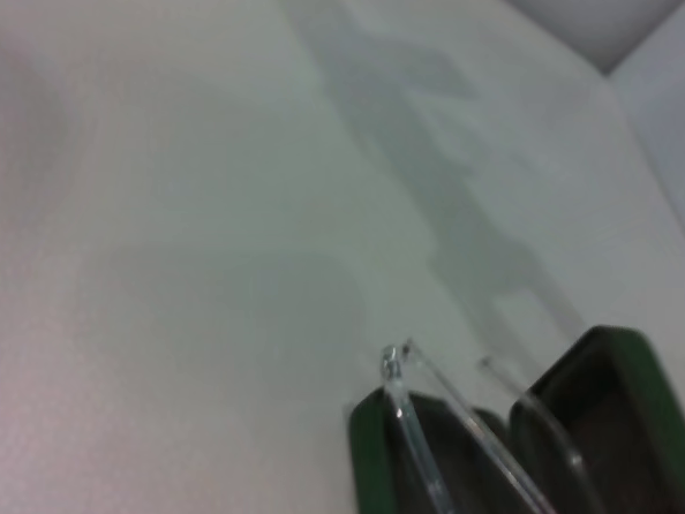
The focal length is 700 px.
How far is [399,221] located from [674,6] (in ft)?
1.612

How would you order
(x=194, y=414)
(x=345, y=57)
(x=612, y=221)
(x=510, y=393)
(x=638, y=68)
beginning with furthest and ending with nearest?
(x=638, y=68)
(x=612, y=221)
(x=345, y=57)
(x=510, y=393)
(x=194, y=414)

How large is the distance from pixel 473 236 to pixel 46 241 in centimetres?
22.9

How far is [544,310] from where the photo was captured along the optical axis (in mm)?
379

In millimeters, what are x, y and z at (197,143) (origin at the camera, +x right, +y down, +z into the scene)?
(-61, -48, 296)

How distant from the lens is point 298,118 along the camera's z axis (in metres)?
0.352

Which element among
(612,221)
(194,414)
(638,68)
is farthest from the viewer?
(638,68)

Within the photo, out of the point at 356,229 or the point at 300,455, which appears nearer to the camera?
the point at 300,455

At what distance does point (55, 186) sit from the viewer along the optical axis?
24.0 cm

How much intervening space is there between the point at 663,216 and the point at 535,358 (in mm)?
307

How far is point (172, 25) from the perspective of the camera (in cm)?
33.6

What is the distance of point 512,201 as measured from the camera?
17.21 inches

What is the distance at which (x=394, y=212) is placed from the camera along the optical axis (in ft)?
1.155

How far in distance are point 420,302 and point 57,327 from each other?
162 mm

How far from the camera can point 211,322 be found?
24.3 cm

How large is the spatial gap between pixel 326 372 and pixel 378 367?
0.087 ft

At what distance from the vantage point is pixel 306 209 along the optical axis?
31.2 centimetres

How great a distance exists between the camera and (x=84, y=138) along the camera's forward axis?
260mm

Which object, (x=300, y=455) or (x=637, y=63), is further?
(x=637, y=63)

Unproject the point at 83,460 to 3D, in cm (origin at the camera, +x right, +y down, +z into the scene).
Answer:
(-6.9, 5.5, 19.1)

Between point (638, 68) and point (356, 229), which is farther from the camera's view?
point (638, 68)

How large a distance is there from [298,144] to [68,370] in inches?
6.67

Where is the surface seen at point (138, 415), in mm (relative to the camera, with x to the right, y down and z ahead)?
(-60, 47, 208)
